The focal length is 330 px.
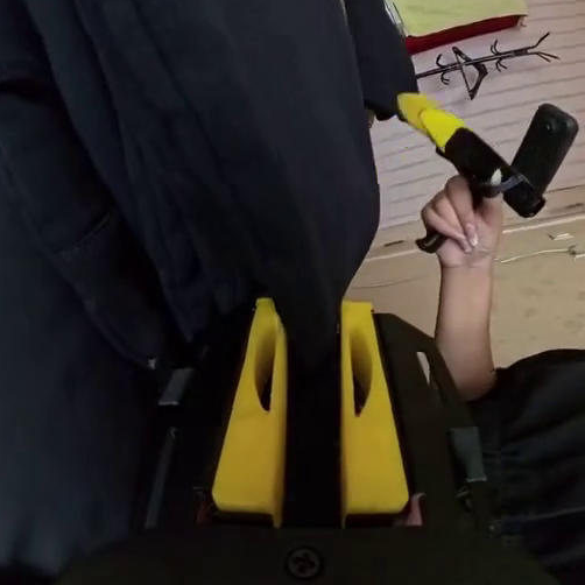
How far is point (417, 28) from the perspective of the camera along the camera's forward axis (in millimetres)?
1930

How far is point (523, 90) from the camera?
206.8 centimetres

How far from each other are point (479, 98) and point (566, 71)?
34.95 inches

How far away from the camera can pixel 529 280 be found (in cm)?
112.3

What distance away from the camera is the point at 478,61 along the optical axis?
6.547ft

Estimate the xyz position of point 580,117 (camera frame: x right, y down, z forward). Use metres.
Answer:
(2.460, -1.591, 1.920)

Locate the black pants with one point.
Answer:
(106, 124)

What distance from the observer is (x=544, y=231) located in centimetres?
150.7

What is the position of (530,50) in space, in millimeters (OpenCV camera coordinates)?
(1870, -2018, 1791)

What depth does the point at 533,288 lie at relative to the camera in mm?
1057

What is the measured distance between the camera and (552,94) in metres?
1.965

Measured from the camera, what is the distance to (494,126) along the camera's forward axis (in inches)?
91.71
